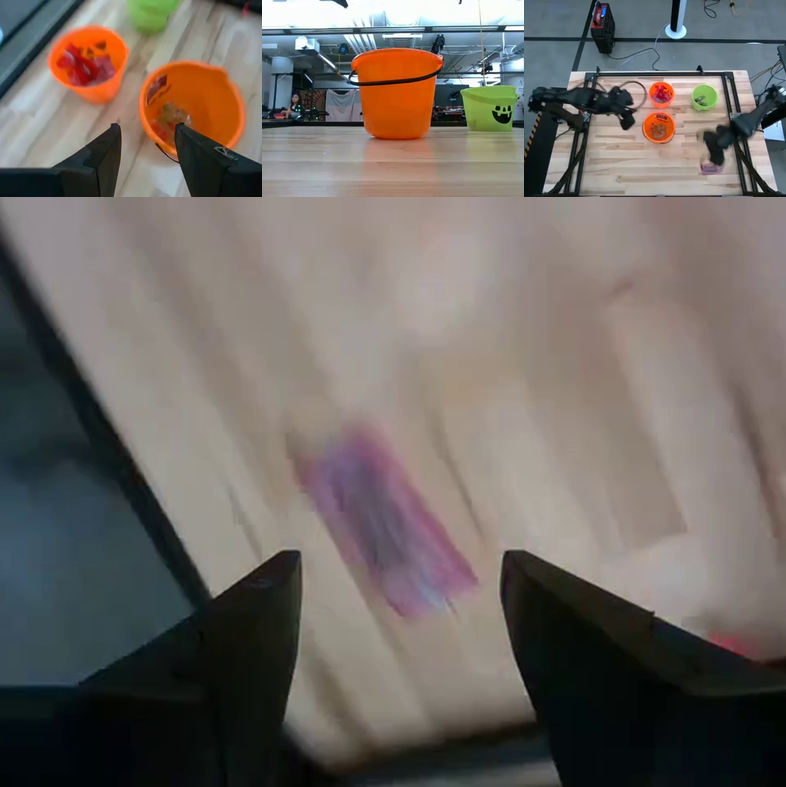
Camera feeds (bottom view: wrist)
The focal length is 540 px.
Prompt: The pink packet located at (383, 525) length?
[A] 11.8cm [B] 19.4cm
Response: A

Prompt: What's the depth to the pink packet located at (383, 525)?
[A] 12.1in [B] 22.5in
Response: A

